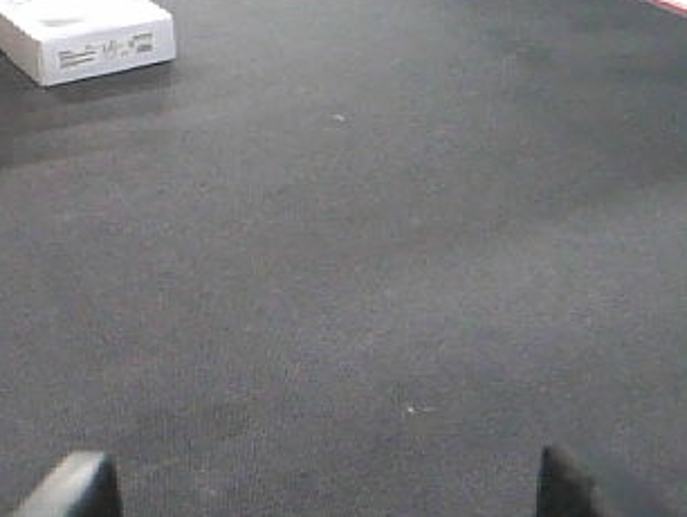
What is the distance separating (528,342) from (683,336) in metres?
0.09

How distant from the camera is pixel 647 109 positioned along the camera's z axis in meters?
0.98

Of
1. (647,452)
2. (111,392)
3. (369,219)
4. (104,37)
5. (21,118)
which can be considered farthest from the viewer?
(104,37)

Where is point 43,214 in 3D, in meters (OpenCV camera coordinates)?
(-0.219, -0.032, 0.807)

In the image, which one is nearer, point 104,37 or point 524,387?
point 524,387

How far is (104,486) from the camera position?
112 mm

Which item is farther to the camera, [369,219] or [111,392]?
[369,219]

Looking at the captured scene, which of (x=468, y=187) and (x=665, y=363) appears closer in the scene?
(x=665, y=363)

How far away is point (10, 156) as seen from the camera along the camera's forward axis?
2.947 feet

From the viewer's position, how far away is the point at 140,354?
2.127ft

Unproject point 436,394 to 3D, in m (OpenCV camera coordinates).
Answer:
(0.051, 0.075, 0.613)

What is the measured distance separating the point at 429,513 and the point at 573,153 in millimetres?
445

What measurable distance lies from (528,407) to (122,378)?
0.23m

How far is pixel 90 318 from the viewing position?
684mm

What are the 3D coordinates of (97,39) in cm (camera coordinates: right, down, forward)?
(-23.3, -20.7, 104.4)

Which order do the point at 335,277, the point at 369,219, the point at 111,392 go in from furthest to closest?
the point at 369,219 → the point at 335,277 → the point at 111,392

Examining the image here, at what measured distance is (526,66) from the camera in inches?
42.37

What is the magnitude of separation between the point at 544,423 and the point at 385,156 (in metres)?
0.36

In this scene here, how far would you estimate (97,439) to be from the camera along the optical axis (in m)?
0.58

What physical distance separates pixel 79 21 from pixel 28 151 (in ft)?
0.67

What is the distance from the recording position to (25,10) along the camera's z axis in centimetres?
108.3

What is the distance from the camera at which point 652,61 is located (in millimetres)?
1085

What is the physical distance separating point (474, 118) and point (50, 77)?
0.40 meters
